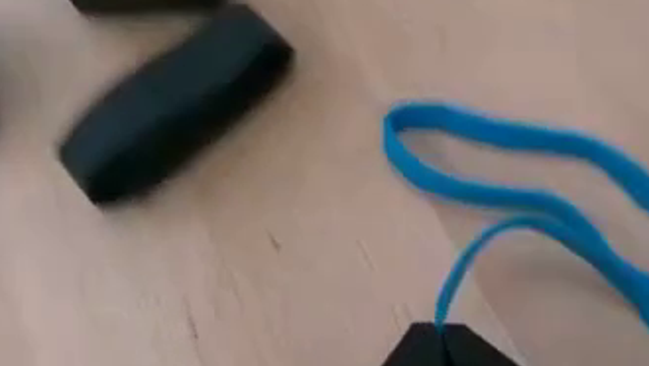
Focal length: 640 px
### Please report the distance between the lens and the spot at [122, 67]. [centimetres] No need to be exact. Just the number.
18

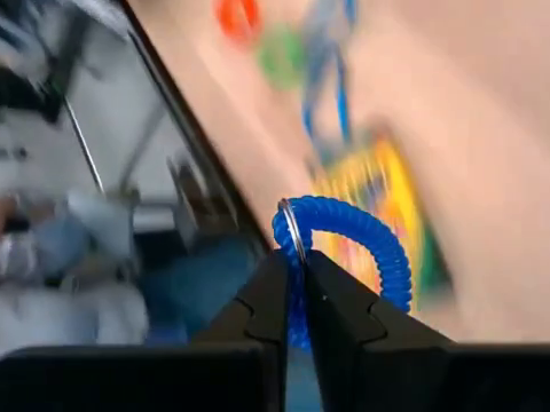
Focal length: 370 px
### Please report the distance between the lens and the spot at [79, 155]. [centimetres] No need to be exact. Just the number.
270

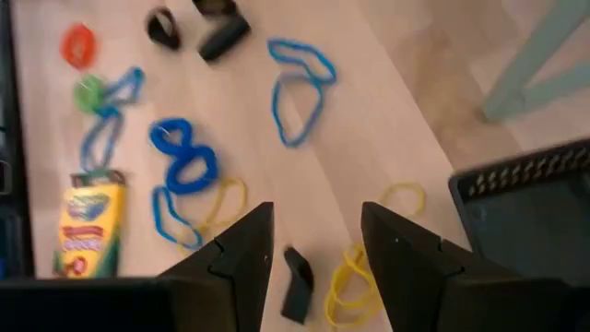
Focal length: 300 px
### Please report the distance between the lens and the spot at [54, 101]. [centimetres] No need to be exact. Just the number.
37

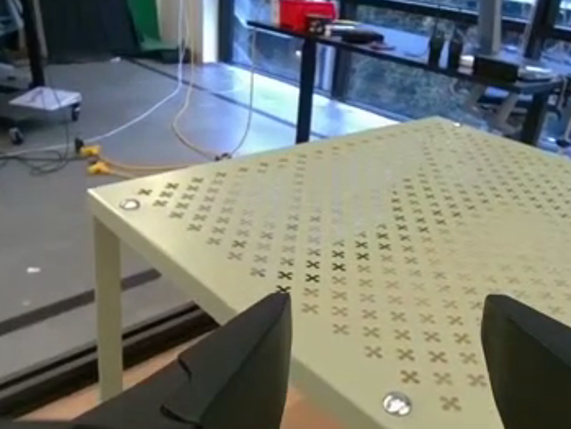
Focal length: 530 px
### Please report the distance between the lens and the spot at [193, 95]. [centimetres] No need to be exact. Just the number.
418

